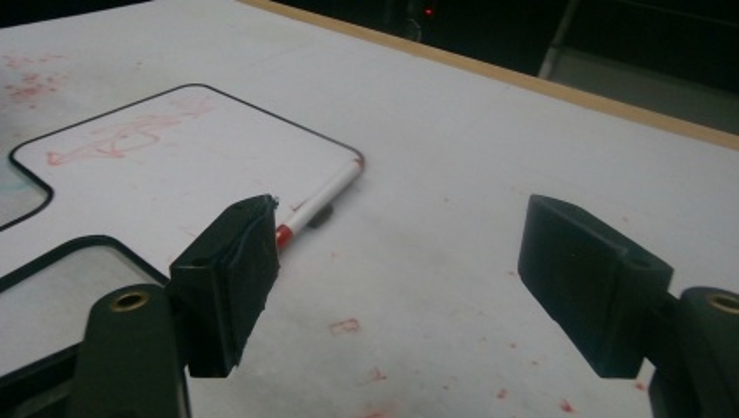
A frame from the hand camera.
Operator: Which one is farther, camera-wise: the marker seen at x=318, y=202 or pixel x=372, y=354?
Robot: The marker seen at x=318, y=202, I'd say.
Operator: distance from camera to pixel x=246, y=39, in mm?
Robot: Somewhere near 460mm.
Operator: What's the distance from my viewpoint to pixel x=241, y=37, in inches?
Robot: It's about 18.2in away.
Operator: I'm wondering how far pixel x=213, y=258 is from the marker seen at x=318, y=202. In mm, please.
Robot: Best guess: 172mm.
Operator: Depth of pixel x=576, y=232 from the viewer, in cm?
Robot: About 8.1cm.
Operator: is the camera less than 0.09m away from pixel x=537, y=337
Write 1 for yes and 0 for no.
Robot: 0
